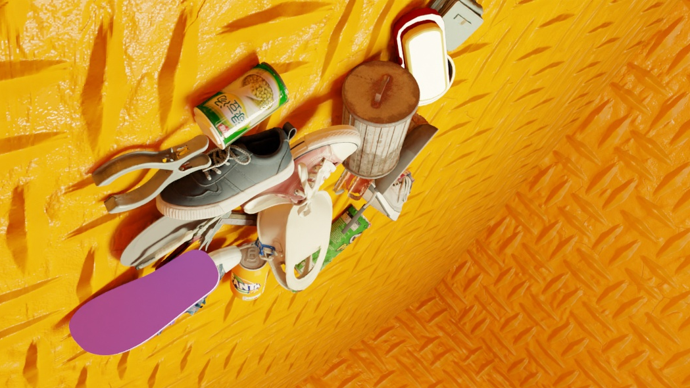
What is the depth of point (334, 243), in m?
1.515
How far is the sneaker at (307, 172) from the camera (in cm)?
101.9
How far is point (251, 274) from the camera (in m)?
1.274
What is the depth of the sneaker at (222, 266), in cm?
116.3
